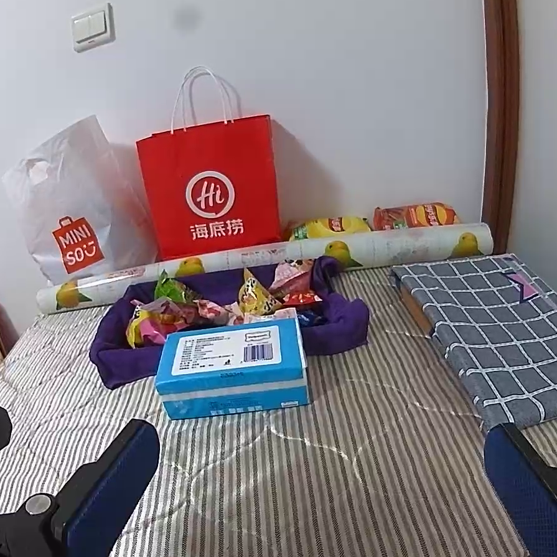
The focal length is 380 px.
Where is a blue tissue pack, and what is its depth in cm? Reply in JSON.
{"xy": [233, 368], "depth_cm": 36.7}
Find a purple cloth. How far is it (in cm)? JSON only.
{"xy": [119, 363], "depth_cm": 43.0}
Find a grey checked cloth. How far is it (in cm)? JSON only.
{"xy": [527, 357], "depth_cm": 40.3}
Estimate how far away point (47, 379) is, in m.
0.45
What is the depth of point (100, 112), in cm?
57.6
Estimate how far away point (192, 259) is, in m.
0.61
